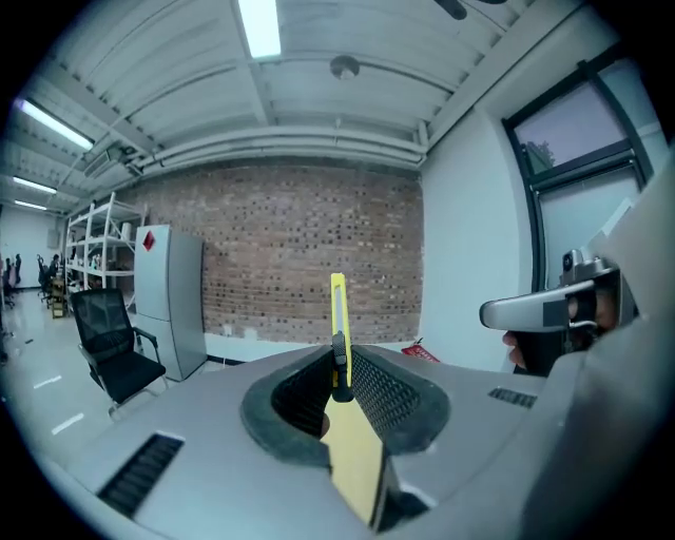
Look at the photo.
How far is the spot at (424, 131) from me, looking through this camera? approximately 1.28 m
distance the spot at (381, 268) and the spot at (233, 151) approximately 2.12 m
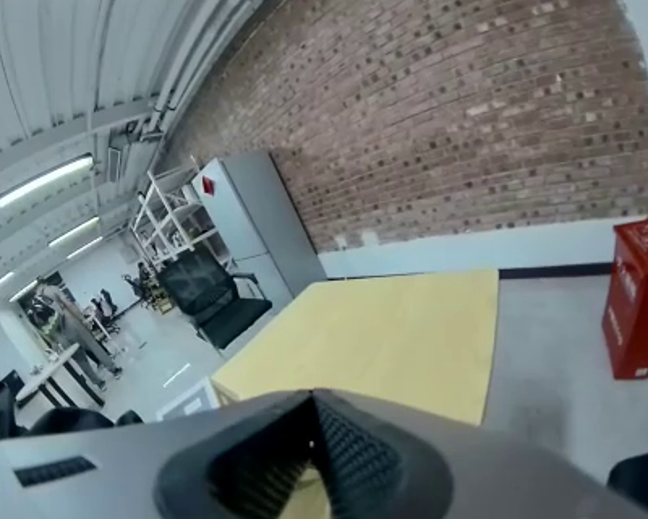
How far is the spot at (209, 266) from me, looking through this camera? approximately 1.77 m
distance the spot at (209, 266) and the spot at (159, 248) approximately 3.01 m
